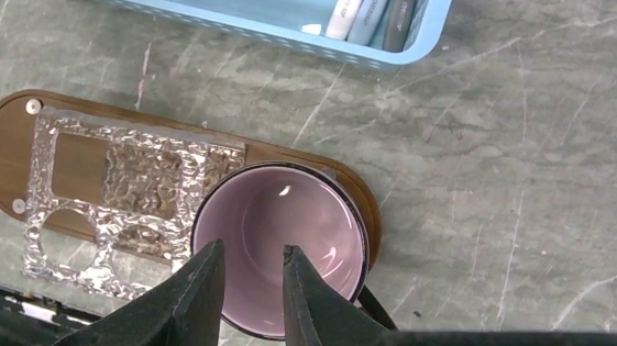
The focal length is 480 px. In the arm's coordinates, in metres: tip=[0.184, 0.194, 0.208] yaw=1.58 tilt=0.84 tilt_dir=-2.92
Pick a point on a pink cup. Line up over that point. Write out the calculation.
Pink cup: pixel (275, 207)
Going straight down, the gripper lands at: (319, 208)
Offset right in the image ≈ -0.028 m
Offset up in the image ≈ 0.001 m
Image right, in the arm's axes = (cos(yaw), sin(yaw)) = (cos(1.58), sin(1.58)) = (-0.009, 1.000)
Image up, in the arm's axes = (-sin(yaw), cos(yaw)) = (-1.000, -0.009)
Move = offset right · image right + offset up · image up = -0.028 · (-0.009, 1.000) + 0.001 · (-1.000, -0.009) = (-0.001, -0.028) m
Target = tip + move = (0.184, 0.194) + (-0.001, -0.028) = (0.183, 0.166) m
Distance to move = √((-0.001)² + (-0.028)²) = 0.028 m
Lined up already (within 0.02 m)? 0.028 ≥ 0.02, so no
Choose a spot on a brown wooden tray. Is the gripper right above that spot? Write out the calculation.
Brown wooden tray: pixel (6, 135)
Going straight down, the gripper lands at: (319, 208)
Offset right in the image ≈ -0.237 m
Offset up in the image ≈ 0.050 m
Image right, in the arm's axes = (cos(yaw), sin(yaw)) = (cos(1.58), sin(1.58)) = (-0.009, 1.000)
Image up, in the arm's axes = (-sin(yaw), cos(yaw)) = (-1.000, -0.009)
Move = offset right · image right + offset up · image up = -0.237 · (-0.009, 1.000) + 0.050 · (-1.000, -0.009) = (-0.048, -0.237) m
Target = tip + move = (0.184, 0.194) + (-0.048, -0.237) = (0.136, -0.043) m
Distance to move = √((-0.048)² + (-0.237)²) = 0.242 m
Lined up (within 0.02 m)? 0.242 ≥ 0.02, so no
